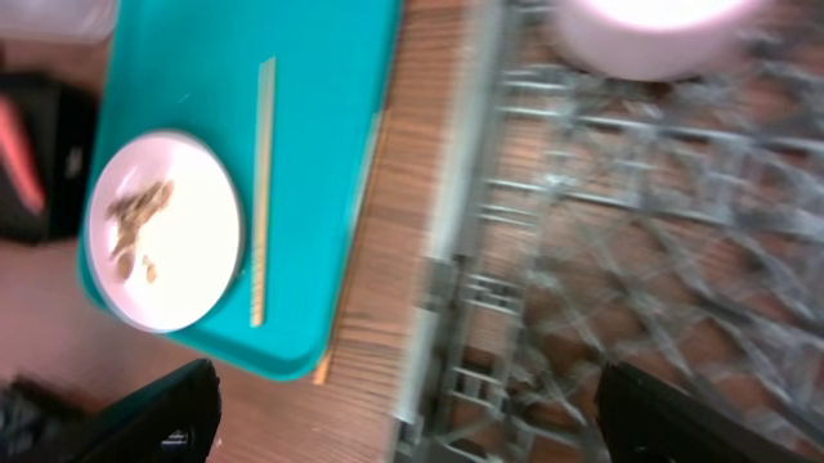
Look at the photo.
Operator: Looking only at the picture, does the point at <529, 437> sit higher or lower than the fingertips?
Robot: lower
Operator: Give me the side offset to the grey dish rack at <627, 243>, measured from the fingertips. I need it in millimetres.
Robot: 150 mm right
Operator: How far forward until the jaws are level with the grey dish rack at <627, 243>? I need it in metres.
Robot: 0.186 m
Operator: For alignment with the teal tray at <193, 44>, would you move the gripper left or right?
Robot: left
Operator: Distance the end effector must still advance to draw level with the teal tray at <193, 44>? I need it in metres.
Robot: 0.371 m
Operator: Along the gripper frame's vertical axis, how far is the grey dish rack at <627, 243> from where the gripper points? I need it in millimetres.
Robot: 57 mm down
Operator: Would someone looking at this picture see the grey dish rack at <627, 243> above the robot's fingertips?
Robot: yes
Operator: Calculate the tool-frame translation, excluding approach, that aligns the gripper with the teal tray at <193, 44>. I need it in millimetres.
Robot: 213 mm left; 68 mm up
